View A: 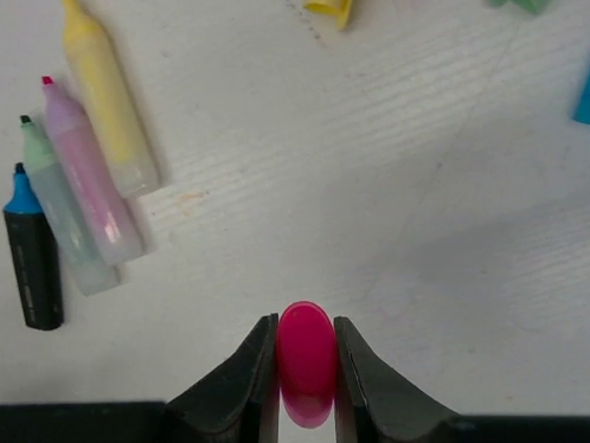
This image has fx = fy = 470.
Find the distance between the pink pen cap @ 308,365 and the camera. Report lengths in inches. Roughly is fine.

Roughly 4 inches

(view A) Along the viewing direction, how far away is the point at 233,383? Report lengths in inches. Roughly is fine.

Roughly 4 inches

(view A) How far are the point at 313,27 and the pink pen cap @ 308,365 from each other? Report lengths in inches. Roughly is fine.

Roughly 6 inches

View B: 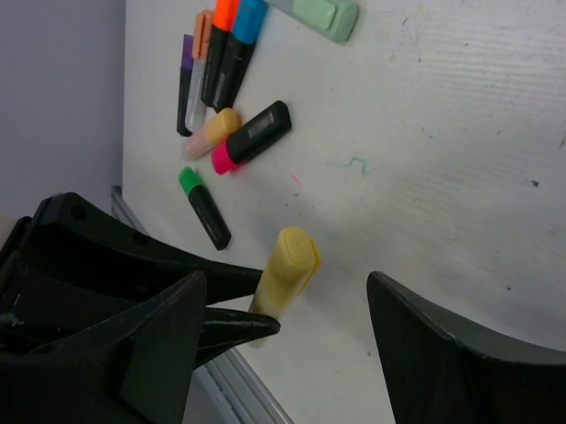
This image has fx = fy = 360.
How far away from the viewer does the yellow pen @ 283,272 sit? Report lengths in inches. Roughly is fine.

Roughly 6 inches

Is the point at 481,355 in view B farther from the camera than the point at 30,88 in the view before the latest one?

Nope

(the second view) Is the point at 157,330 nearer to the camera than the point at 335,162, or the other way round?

The point at 157,330

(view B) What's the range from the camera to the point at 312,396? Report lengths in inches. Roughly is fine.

Roughly 11 inches

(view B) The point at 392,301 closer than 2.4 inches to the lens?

Nope

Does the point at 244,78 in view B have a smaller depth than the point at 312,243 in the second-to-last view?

Nope

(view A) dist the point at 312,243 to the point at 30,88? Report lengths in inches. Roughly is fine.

Roughly 7 inches

